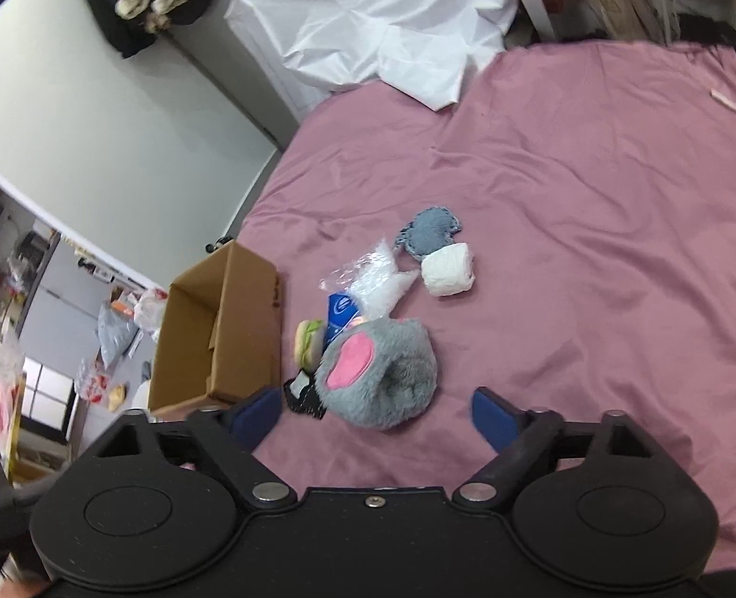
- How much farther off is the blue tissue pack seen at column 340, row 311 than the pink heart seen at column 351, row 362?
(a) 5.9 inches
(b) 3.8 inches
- (b)
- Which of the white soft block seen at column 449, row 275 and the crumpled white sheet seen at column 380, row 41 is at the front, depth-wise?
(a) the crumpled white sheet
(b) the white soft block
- (b)
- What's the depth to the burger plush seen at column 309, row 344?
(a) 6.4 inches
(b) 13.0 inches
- (b)
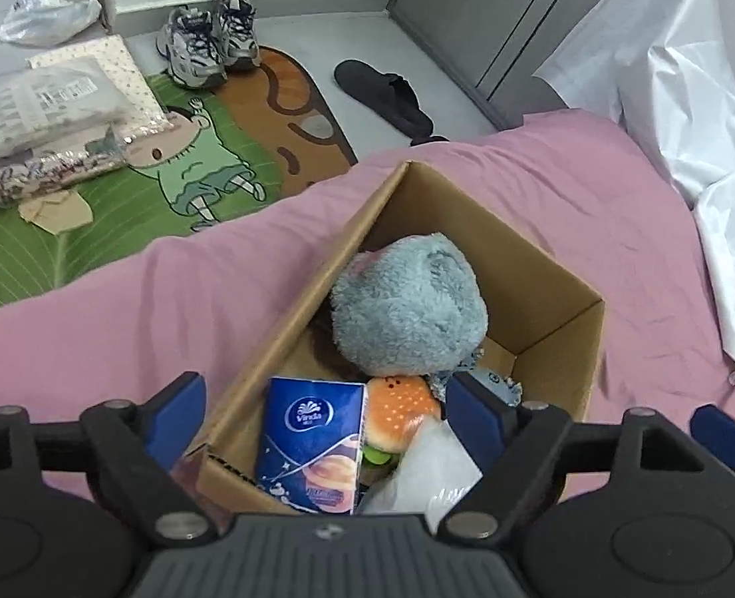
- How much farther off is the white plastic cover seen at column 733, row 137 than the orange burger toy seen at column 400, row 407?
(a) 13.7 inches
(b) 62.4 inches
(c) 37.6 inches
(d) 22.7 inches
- (a)
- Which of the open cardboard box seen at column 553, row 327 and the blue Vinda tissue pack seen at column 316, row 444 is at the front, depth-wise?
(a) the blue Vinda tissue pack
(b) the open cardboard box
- (a)
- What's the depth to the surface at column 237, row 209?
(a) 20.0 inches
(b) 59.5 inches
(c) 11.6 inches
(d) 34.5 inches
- (d)
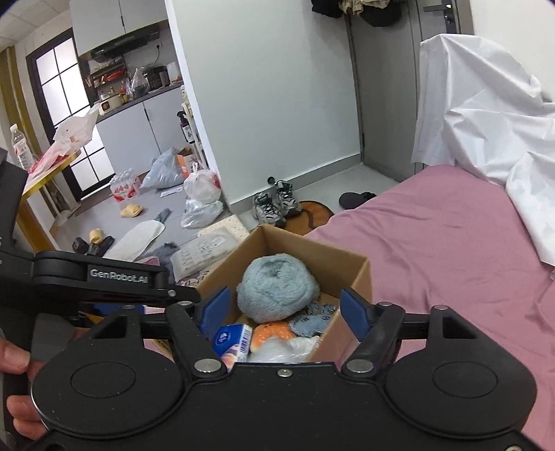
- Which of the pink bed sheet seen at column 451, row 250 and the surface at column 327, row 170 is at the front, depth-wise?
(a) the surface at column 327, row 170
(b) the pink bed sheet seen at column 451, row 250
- (b)
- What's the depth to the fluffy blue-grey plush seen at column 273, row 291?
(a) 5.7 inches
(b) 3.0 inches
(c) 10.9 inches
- (c)
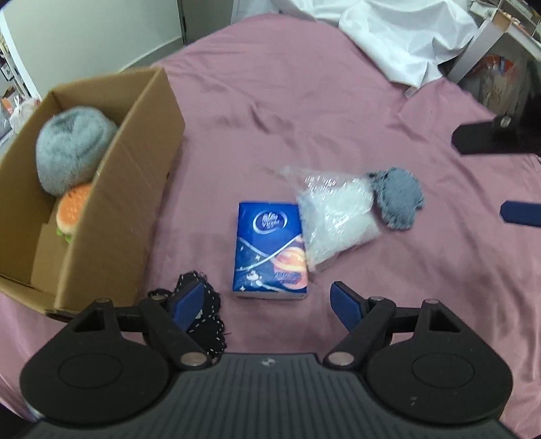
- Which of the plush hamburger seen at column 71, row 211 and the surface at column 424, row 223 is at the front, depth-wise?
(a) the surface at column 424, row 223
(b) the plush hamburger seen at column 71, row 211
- (b)
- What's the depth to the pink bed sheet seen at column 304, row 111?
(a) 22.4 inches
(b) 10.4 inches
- (b)
